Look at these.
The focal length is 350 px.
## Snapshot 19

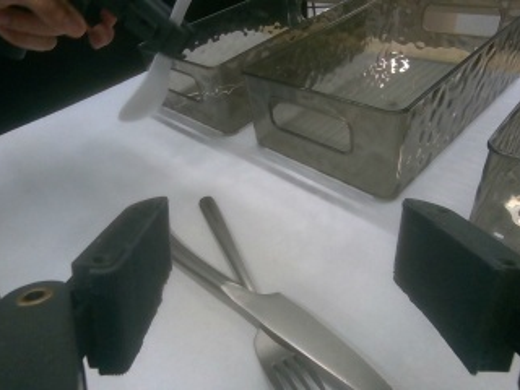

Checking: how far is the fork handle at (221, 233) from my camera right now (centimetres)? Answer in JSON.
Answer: {"answer_cm": 27.1}
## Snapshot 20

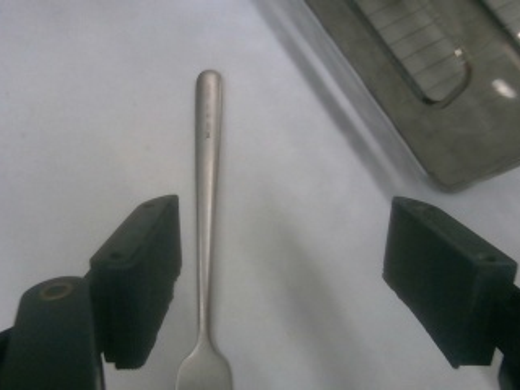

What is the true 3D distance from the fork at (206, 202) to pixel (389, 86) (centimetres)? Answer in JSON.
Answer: {"answer_cm": 9.9}
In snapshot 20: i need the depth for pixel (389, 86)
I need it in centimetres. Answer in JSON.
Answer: {"answer_cm": 16.1}
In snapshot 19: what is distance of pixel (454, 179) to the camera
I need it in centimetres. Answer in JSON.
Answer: {"answer_cm": 27.7}
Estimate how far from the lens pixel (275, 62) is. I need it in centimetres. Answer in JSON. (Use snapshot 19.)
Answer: {"answer_cm": 33.4}
